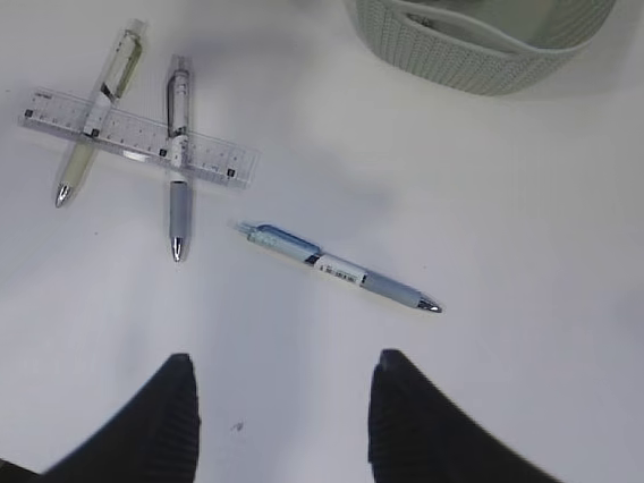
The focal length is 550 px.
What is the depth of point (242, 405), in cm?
36.7
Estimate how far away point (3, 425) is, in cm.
37.0
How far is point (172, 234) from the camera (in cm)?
38.0
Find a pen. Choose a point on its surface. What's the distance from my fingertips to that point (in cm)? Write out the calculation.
Where the fingertips would meet: at (279, 367), depth ≈ 12.1 cm
Pen: at (268, 237), depth ≈ 37.7 cm
Ahead = object depth − fingertip depth = 37.7 − 12.1 = 25.6 cm
Right of the fingertips ≈ -1.0 cm
Down from the fingertips ≈ -3.4 cm
Straight-line distance = √(ahead² + right² + down²) = √(25.6² + (-1.0)² + (-3.4)²) = 25.8 cm
